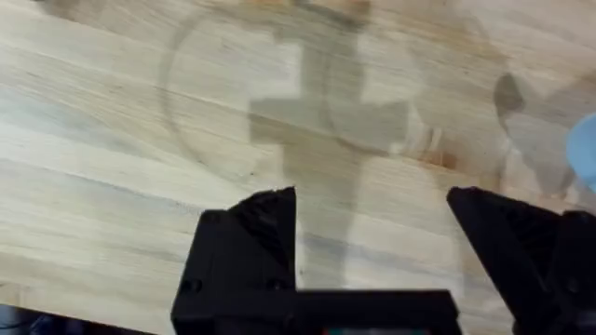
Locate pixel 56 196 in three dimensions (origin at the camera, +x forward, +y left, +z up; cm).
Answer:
(44.4, 31.3, -3.4)

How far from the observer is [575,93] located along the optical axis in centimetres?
41.6

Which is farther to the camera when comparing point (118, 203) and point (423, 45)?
point (118, 203)

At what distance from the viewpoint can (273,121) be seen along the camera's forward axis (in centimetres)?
42.0

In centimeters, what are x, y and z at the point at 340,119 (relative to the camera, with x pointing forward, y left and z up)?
(42.1, -5.6, 6.4)

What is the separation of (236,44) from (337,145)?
0.564ft

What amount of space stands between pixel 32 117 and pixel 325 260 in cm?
41.6

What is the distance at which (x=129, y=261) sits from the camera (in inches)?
18.67

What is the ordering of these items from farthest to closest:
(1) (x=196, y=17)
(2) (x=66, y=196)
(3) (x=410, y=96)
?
1. (2) (x=66, y=196)
2. (3) (x=410, y=96)
3. (1) (x=196, y=17)

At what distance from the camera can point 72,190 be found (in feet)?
1.450

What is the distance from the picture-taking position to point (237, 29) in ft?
1.272

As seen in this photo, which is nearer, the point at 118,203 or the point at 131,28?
the point at 131,28

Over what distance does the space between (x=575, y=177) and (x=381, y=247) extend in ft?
0.887

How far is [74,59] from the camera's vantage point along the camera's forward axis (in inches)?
15.52

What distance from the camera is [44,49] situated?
39.1cm

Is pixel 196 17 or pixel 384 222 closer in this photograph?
pixel 196 17

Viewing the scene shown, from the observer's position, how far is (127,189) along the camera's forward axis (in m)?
0.443

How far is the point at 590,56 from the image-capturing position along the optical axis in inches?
15.89

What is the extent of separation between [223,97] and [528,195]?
421mm

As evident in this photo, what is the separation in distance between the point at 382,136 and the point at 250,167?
0.172 meters

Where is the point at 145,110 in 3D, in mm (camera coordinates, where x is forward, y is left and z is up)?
(413, 182, 74)

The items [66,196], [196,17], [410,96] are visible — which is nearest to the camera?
[196,17]

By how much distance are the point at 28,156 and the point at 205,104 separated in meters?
0.236
